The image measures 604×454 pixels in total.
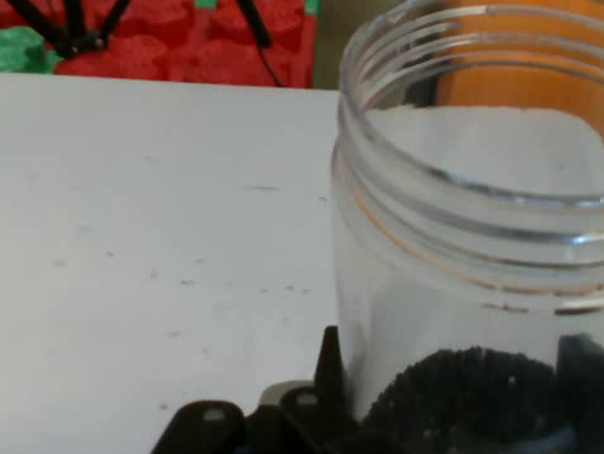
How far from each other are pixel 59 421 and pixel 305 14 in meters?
0.744

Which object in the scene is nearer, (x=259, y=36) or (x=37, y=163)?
(x=37, y=163)

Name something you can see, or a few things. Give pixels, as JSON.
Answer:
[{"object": "jar", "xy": [519, 241]}]

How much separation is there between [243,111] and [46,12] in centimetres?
42.0

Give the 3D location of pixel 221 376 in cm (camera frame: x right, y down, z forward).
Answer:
(-5.0, 9.3, 47.9)

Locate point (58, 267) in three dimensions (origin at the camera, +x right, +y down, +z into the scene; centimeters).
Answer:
(-17.3, 2.9, 55.4)

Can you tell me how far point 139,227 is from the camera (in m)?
0.592

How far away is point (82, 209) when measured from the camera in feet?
1.989

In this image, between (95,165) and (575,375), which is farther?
(95,165)

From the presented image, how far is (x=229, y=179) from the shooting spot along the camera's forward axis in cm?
64.2

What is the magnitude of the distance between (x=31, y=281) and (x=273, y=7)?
0.599 meters

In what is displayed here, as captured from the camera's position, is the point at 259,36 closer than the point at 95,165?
No

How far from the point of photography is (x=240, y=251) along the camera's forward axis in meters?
0.572

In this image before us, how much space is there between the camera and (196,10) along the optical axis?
42.10 inches

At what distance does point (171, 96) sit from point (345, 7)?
1462mm

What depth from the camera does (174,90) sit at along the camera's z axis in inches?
29.69

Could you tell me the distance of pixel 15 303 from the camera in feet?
1.724

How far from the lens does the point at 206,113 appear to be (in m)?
0.723
